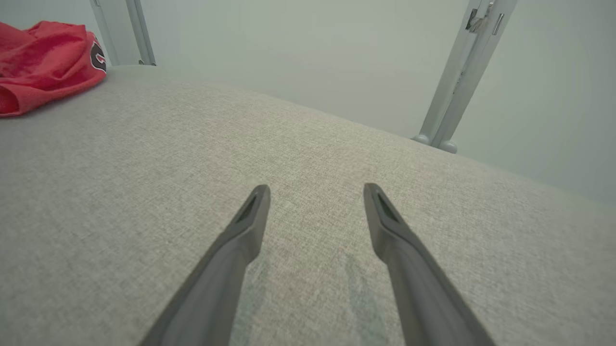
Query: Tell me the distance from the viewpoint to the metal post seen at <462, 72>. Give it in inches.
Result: That's 16.4 inches.
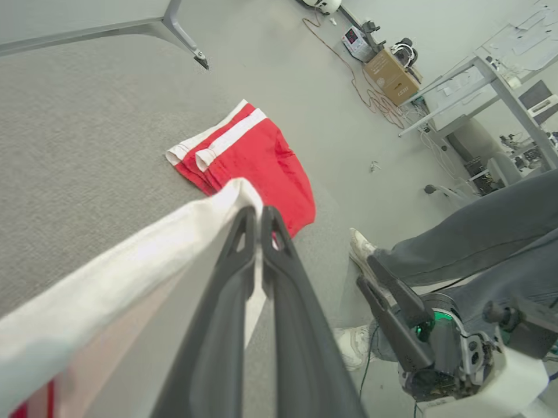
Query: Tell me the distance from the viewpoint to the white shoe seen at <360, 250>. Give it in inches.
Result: That's 40.5 inches.
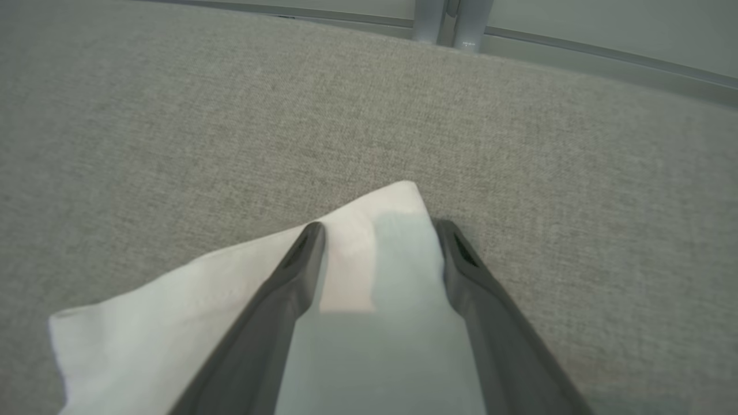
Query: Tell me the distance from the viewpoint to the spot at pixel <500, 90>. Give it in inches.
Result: That's 4.5 inches.
